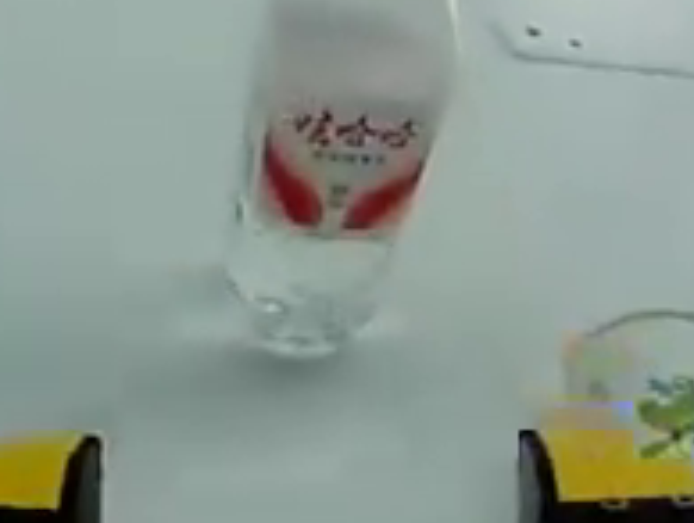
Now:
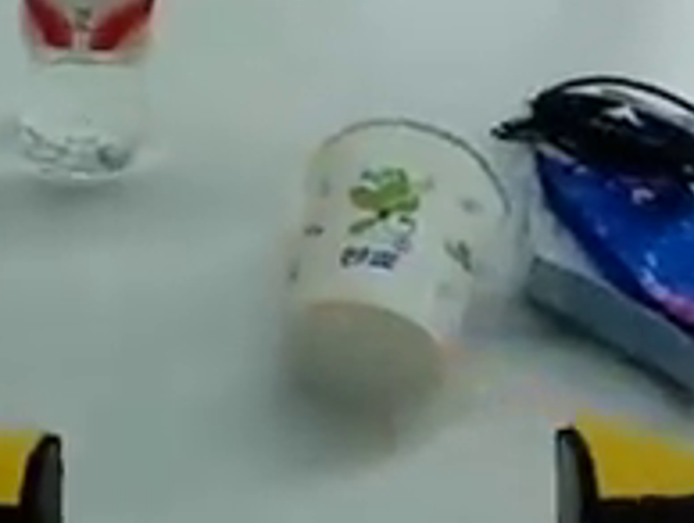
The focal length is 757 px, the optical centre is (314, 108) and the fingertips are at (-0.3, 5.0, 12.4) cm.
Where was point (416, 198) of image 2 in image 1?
out of view
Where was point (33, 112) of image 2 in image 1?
[246, 270]
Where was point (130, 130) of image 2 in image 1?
[363, 301]
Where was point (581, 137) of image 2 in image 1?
out of view
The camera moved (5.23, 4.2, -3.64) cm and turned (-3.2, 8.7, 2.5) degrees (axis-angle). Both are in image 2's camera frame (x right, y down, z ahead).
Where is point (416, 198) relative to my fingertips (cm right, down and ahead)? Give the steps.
In image 1: out of view, so can't triangulate
Depth ≈ 23.6 cm
Right of the camera = (x − centre x) × depth ÷ focal length = (416 − 314) × 23.6 ÷ 757 = 3.2 cm
Down from the camera = (y − centre y) × depth ÷ focal length = (198 − 108) × 23.6 ÷ 757 = 2.8 cm
From the fingertips = (right, down, depth) − fingertips = (3.2, 2.8, 23.6) − (-0.3, 5.0, 12.4) = (3.5, -2.2, 11.2) cm
Between the fingers? no
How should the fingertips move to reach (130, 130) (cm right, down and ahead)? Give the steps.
In image 1: (363, 301)
Lens distortion: small
With the camera's turn undone = (363, 301) rotated by (3.2, -8.7, -2.5) degrees = (255, 257)
Shift in y = 257 − 130 = 127 px
Pixels from centre = 257 − 108 = 149 px
Depth = (focal length × move down − pixels from centre × move ahead) ÷ shift = (757 × 4.2 − 149 × (-3.64)) ÷ 127 = (3179.4 − (-542.36)) ÷ 127 = 3721.76 ÷ 127 = 29.3 cm
Right of the camera ≈ -7.3 cm
Down from the camera ≈ 0.9 cm
From the fingertips = (right, down, depth) − fingertips = (-7.3, 0.9, 29.3) − (-0.3, 5.0, 12.4) = (-7.0, -4.1, 16.9) cm
Between the fingers? no
